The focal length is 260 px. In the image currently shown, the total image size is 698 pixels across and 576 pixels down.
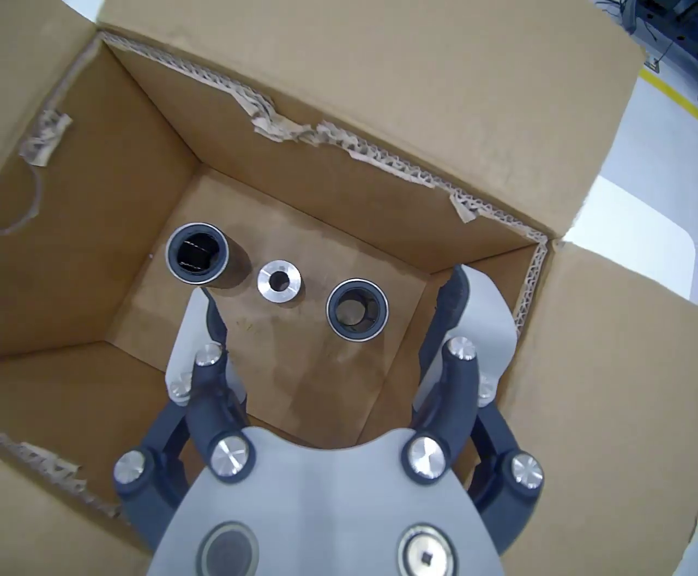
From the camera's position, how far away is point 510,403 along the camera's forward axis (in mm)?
127

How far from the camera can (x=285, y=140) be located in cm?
16.1

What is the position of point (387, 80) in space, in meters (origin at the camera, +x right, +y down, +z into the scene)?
(0.025, -0.101, 0.128)

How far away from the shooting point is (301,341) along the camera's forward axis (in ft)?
0.891

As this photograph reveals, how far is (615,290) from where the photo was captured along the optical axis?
0.131 metres

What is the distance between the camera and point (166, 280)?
269mm

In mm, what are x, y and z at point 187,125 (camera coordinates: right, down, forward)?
(-124, -125, 207)

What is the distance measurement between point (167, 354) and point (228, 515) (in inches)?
10.51

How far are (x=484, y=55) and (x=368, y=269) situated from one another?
0.644ft

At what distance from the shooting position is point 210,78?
0.455ft

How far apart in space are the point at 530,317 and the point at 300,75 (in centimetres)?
17.7

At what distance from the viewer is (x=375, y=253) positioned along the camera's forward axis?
28.4 cm

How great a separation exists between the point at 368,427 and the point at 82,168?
0.319 m

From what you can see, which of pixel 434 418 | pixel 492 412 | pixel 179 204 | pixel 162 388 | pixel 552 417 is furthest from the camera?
pixel 179 204

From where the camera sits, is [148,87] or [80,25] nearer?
[80,25]

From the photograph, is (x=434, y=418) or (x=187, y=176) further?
(x=187, y=176)

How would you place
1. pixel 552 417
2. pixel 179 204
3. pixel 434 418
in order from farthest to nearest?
pixel 179 204, pixel 552 417, pixel 434 418

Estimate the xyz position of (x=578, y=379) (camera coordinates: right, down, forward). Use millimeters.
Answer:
(127, 54, 126)

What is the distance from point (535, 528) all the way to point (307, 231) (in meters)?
0.281

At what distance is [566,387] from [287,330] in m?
0.227

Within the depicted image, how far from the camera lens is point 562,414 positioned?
12.5cm

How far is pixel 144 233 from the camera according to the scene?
25.3 centimetres
